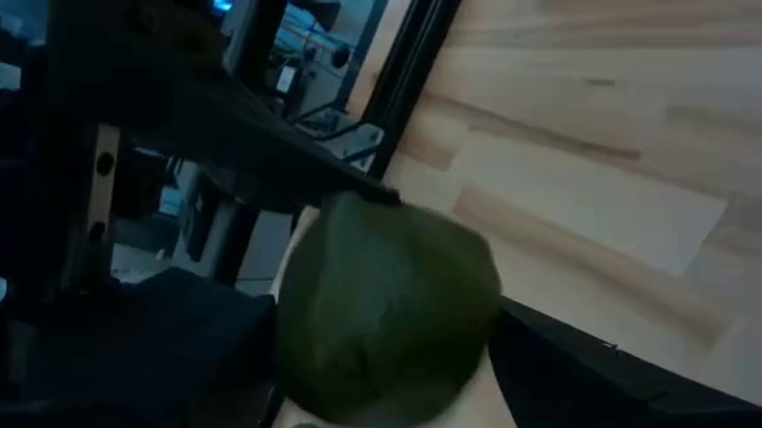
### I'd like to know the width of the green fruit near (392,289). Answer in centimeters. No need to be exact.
Approx. 5 centimeters.

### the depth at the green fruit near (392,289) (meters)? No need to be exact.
Approx. 0.09 meters.

